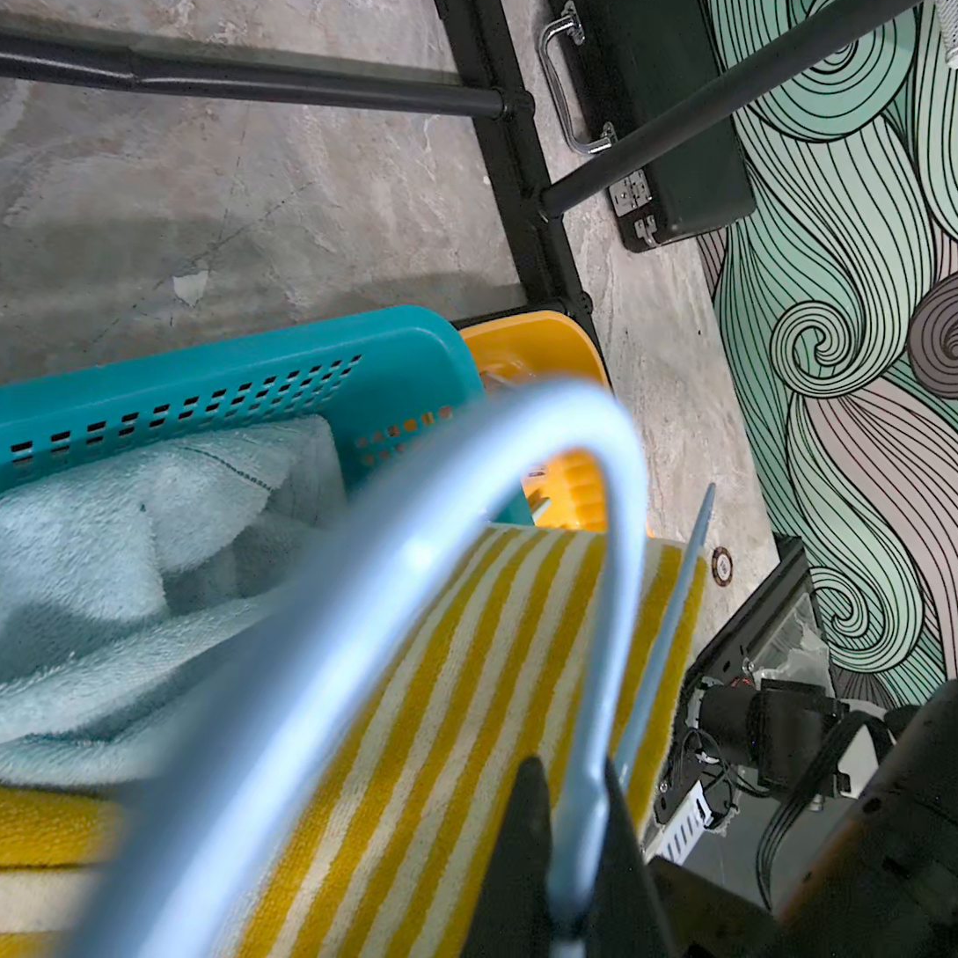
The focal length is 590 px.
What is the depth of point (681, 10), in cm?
64.1
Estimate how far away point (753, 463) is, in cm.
74.0
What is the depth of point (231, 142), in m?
0.34
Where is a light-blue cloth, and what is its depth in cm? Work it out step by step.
Position in the image: (22, 666)
Endpoints: (17, 488), (109, 783)
Size in pixels = sqrt((109 - 17)^2 + (783 - 488)^2) = 309 px
Physical size: about 9.3 cm
Distance = focal length * physical size / size in pixels = 590 * 9.3 / 309 = 17.8 cm
